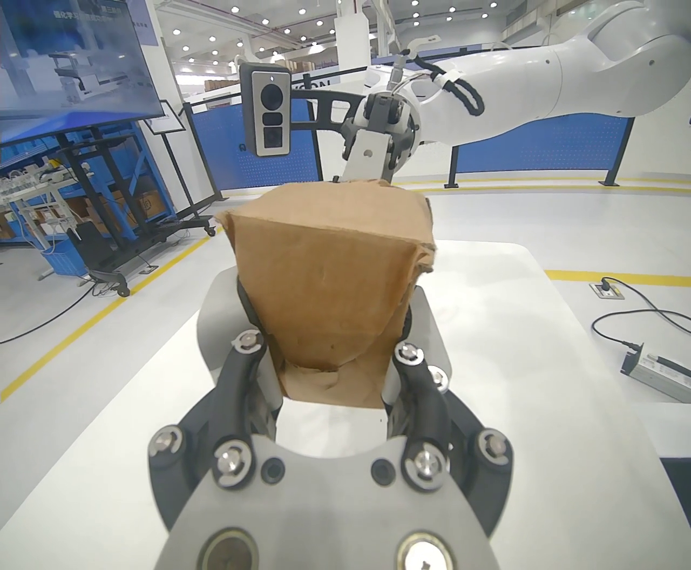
| Euclidean the brown box at x=324, y=280–the spot at x=588, y=46 (millimetres) | 382 |
| farther item, the brown box at x=324, y=280 vs the spot at x=609, y=319 | spot at x=609, y=319 |
| Euclidean distance the spot at x=293, y=299 to the spot at x=609, y=319 (millimetres) | 1568 |
| closer to camera (the spot at x=324, y=157 vs the spot at x=167, y=253) | spot at x=167, y=253 |
| Euclidean the spot at x=167, y=253–the spot at x=512, y=333 (millimetres) | 2570 |
| range offset the spot at x=512, y=333 behind the spot at x=588, y=46 (millimetres) | 121 |
